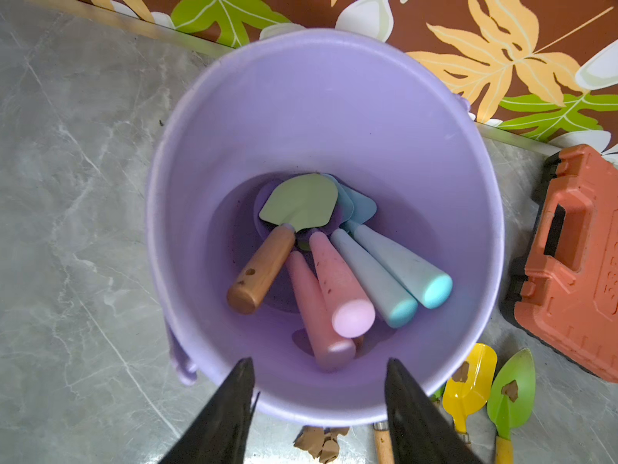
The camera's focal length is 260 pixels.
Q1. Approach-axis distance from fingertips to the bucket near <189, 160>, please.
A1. 8.2 centimetres.

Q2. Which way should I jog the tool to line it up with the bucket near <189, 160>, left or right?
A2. Left.

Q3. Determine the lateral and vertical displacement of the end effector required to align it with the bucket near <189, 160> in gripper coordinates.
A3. 7.1 centimetres to the left, 5.5 centimetres up.

